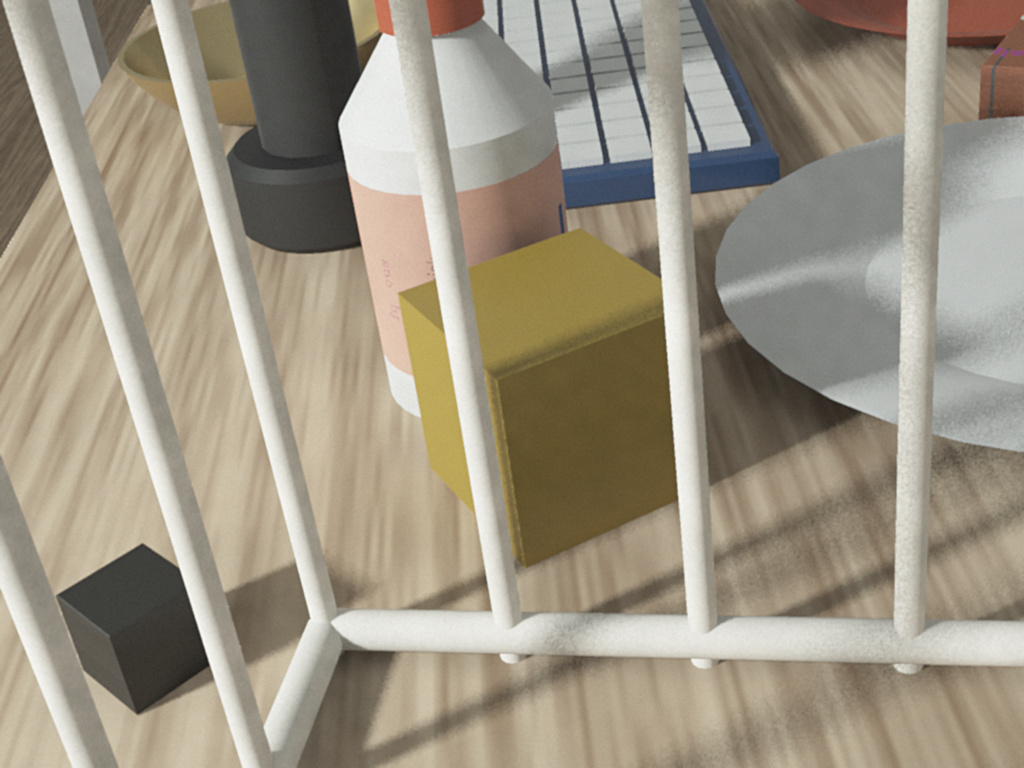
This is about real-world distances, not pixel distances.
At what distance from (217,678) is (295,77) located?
292mm

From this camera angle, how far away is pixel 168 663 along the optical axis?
1.130ft

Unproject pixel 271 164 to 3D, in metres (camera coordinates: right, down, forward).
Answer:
(-0.091, -0.083, 0.539)

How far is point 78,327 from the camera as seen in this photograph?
1.709 feet

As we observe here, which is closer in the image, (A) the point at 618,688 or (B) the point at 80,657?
(A) the point at 618,688

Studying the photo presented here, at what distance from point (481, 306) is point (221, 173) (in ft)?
0.343

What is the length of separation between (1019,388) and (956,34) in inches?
10.58

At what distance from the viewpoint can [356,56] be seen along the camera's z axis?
538 mm

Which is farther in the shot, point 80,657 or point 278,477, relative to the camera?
point 80,657

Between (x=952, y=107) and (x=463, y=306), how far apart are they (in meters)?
0.372

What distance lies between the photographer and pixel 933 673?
32.2 cm

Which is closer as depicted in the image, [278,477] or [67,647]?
[67,647]

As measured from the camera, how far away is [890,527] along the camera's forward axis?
0.368m

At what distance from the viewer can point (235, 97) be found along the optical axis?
2.099 feet

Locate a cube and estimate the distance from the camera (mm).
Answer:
[135, 627], 334 mm

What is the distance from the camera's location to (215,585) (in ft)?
0.913

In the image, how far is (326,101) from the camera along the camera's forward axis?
0.531 m

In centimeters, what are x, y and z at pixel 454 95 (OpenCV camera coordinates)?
(-1.6, -7.8, 38.7)
